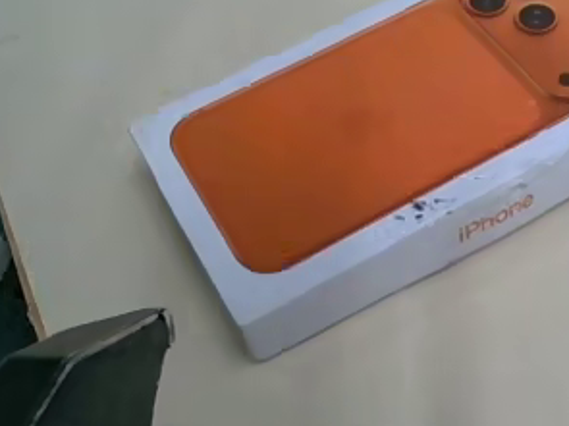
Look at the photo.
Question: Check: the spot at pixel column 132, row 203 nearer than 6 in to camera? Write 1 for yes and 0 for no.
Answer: 0

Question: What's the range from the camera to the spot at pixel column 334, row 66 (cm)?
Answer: 28.6 cm

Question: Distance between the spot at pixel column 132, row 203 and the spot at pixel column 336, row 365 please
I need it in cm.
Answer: 10.8 cm

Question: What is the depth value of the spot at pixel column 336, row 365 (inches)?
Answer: 9.8 in

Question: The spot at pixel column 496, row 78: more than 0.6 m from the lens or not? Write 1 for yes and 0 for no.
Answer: 0

